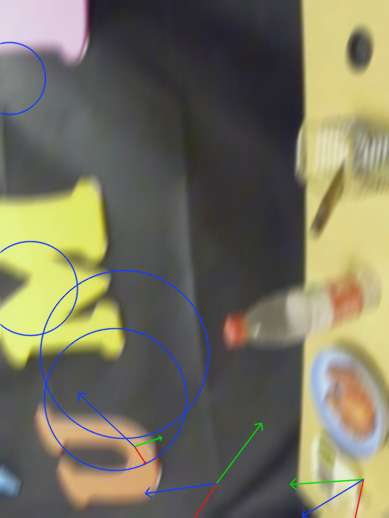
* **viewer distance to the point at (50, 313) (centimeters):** 82.2
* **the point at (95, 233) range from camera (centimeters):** 78.4
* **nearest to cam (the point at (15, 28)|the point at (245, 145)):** point at (15, 28)
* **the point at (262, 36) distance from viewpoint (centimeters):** 70.6
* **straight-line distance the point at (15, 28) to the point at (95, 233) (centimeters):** 41.1
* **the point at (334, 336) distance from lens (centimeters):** 67.4
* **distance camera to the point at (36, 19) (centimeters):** 59.4
